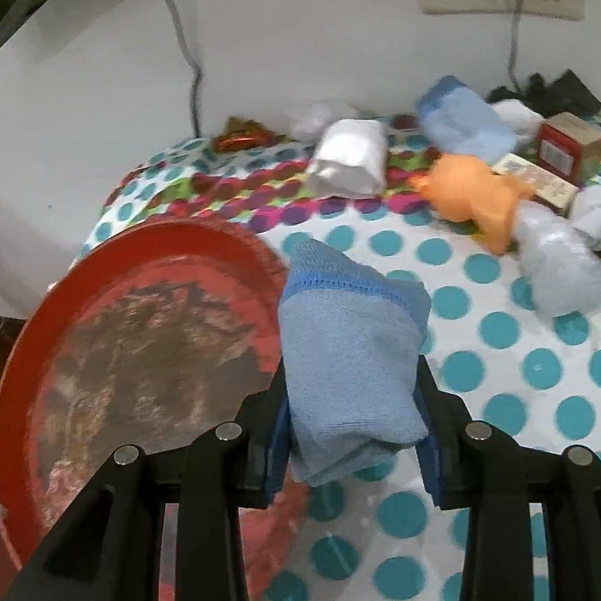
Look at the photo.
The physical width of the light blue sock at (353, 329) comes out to 4.0 centimeters.
